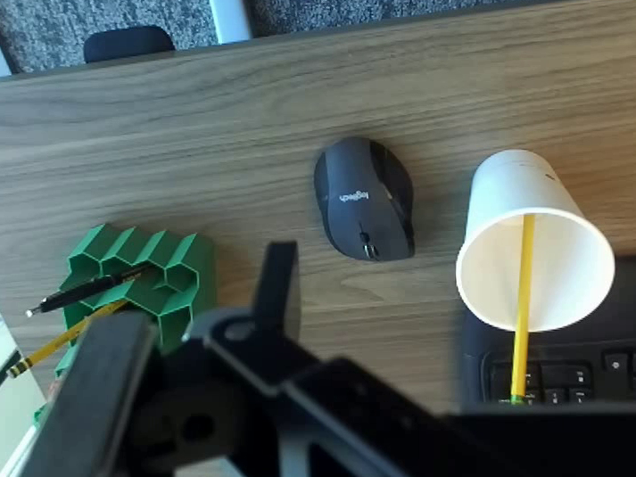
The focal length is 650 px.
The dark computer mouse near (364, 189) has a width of 6.9 centimetres.
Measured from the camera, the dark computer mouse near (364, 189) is 45.3 centimetres away.
